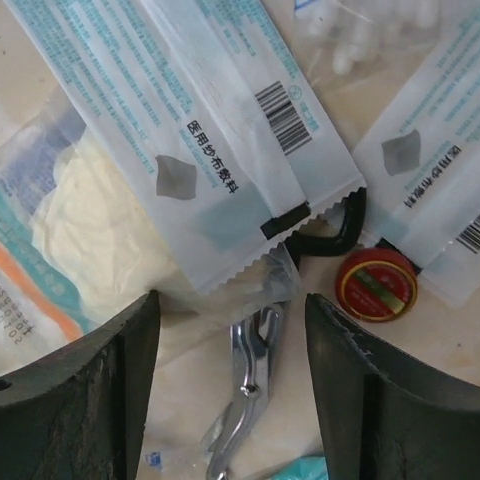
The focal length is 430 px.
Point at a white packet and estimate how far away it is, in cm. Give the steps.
Location: (176, 70)
Endpoints: (104, 148), (278, 33)
Size in the image = √((278 - 104)² + (148 - 33)²) = 209 px
Physical size ≈ 5.8 cm
Distance from the camera = focal length · physical size / size in the image = 430 · 5.8 / 209 = 11.9 cm
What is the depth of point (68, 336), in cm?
17.1
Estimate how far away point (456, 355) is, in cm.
15.3
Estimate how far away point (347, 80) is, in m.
0.127
